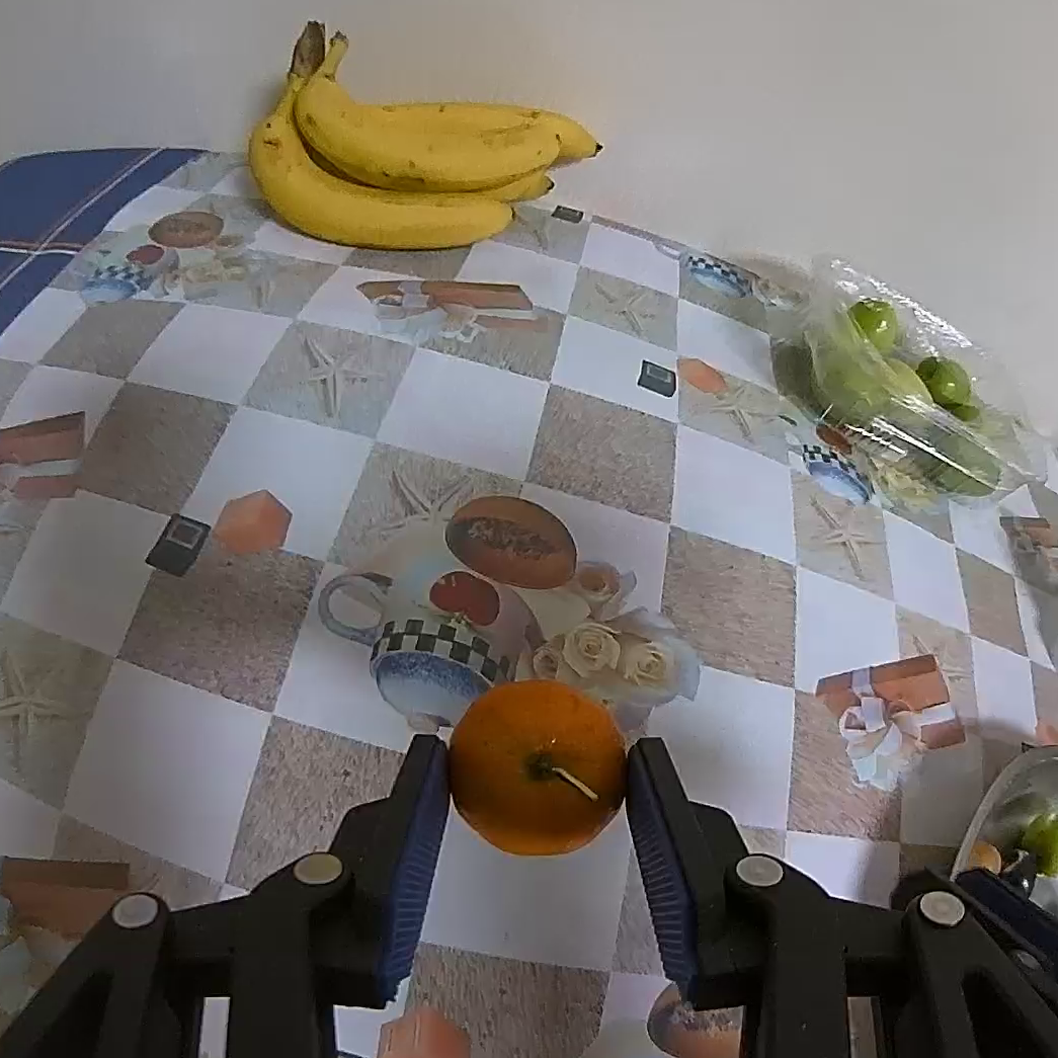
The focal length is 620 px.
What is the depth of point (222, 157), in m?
0.34
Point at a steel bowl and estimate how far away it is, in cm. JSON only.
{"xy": [1045, 778], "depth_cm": 23.5}
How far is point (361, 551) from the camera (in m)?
0.23
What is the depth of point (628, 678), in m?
0.23
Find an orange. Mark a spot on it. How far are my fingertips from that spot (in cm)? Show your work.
Where the fingertips would meet: pixel (529, 750), depth ≈ 13.1 cm
Orange: pixel (539, 754), depth ≈ 11.3 cm
Ahead = object depth − fingertip depth = 11.3 − 13.1 = -1.8 cm
Right of the fingertips ≈ 0.2 cm
Down from the fingertips ≈ -0.4 cm
Distance = √(ahead² + right² + down²) = √((-1.8)² + 0.2² + (-0.4)²) = 1.9 cm
